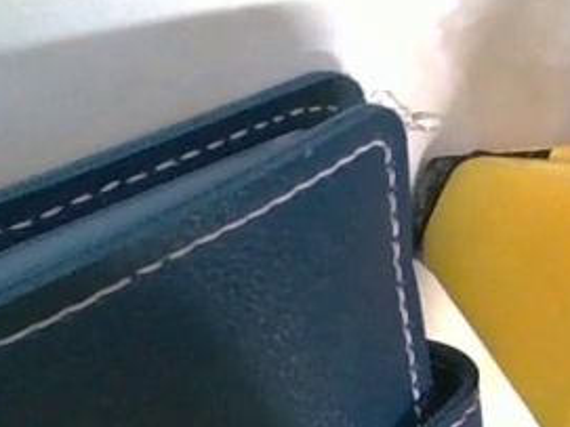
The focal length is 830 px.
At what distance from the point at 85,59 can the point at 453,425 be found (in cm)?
6.0

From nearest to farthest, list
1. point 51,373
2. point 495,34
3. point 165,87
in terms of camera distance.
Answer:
point 51,373 → point 165,87 → point 495,34

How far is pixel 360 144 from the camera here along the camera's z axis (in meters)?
0.082

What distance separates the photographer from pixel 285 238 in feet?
0.253

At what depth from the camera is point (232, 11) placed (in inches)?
3.46

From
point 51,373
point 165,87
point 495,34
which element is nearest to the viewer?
point 51,373

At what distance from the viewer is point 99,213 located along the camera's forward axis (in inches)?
3.08

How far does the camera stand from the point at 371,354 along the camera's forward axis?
0.089 m

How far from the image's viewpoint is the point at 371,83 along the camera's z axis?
0.334 feet

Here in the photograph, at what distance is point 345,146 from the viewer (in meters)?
0.081

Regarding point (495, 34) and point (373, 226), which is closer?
point (373, 226)

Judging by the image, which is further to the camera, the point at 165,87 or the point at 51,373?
the point at 165,87

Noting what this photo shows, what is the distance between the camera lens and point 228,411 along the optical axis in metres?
0.077

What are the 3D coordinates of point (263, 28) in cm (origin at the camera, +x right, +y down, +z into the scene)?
(-0.2, -1.9, 9.1)

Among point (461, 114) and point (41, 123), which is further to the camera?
point (461, 114)

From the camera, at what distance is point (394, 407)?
0.307 ft

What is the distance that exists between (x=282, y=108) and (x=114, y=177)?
0.066 feet

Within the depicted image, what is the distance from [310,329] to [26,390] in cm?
2.8

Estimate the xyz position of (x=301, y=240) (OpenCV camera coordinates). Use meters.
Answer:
(0.002, 0.003, 0.079)

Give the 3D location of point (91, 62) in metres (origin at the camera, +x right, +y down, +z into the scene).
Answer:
(-0.018, -0.014, 0.081)

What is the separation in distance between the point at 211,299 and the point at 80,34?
2.7 cm
